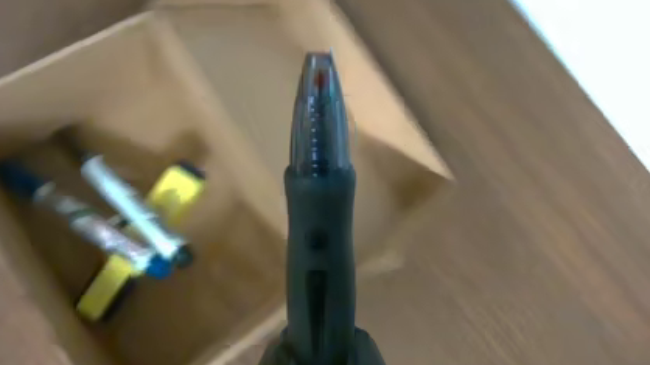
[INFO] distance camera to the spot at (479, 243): 0.429 metres
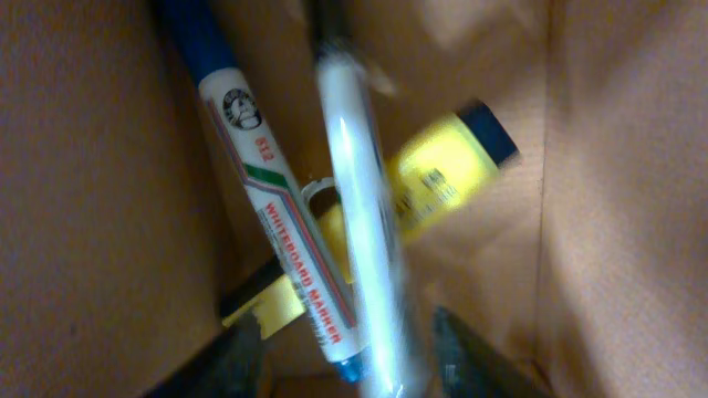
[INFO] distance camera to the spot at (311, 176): 0.144 metres
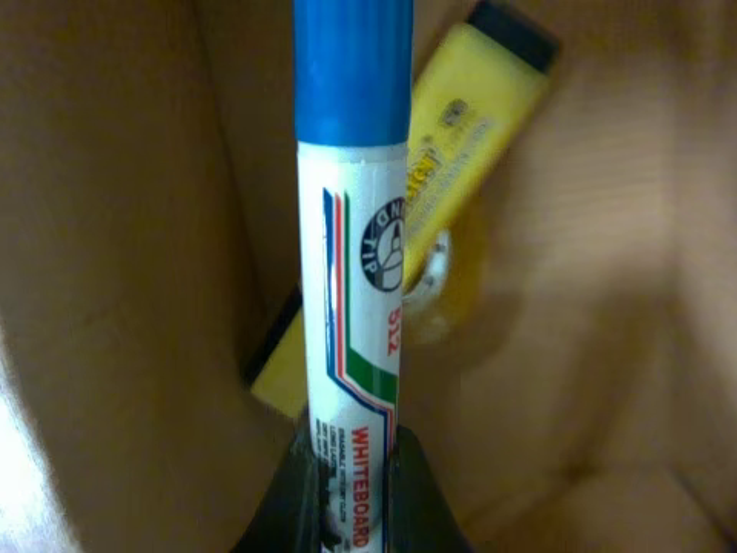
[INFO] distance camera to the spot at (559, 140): 0.148 metres
